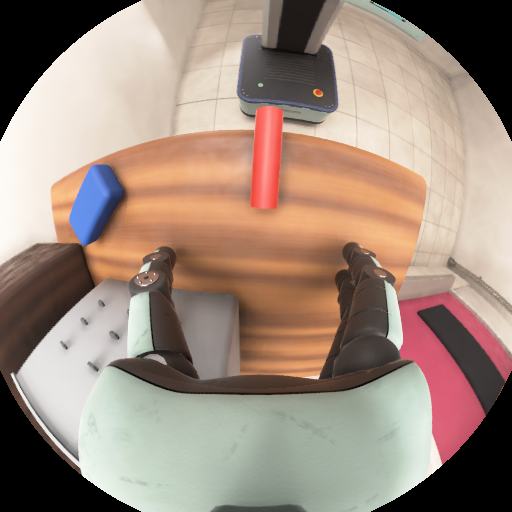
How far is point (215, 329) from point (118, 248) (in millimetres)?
170

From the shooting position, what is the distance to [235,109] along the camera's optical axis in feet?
2.398

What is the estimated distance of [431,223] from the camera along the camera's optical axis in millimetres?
951

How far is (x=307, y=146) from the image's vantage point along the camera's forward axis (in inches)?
5.18

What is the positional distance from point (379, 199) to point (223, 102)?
1.081 m

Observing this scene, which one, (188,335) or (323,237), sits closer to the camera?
(188,335)

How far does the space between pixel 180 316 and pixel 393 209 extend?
0.267 meters

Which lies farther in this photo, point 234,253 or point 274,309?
point 274,309

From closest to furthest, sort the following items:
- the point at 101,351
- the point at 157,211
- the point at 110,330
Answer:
the point at 101,351 → the point at 110,330 → the point at 157,211

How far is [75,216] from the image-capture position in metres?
0.121

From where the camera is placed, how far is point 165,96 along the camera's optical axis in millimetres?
554

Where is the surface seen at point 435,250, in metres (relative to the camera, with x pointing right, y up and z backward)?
(1.894, 0.058, -1.055)

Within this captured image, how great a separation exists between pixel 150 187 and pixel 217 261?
0.112m

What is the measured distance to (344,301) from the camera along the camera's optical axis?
11.6cm

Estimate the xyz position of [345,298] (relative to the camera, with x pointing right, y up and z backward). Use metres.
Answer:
(0.070, -0.033, -0.117)

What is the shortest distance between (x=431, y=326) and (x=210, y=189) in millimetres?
917

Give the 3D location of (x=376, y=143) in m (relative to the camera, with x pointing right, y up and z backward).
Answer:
(0.823, 0.769, -0.763)

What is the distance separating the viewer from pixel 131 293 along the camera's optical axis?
0.251ft

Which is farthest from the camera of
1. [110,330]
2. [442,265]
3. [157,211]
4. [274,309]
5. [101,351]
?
[442,265]

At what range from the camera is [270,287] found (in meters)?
0.192

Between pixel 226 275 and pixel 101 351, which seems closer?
pixel 101 351

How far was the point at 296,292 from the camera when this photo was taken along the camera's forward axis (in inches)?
7.67

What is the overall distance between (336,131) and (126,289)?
1211mm
